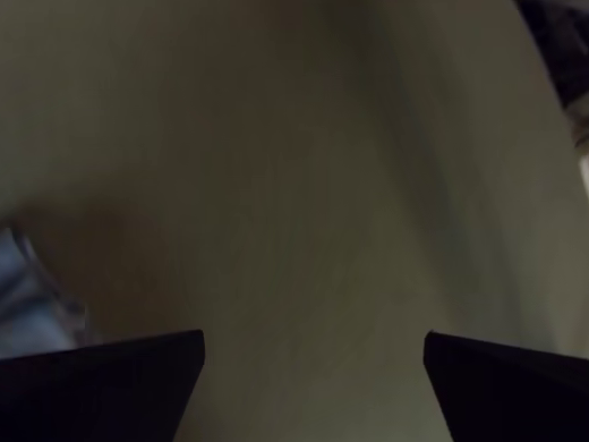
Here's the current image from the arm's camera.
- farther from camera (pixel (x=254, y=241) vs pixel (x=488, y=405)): pixel (x=254, y=241)
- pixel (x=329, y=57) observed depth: 0.282 m
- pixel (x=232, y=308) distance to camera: 0.223 m
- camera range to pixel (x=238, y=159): 0.237 m
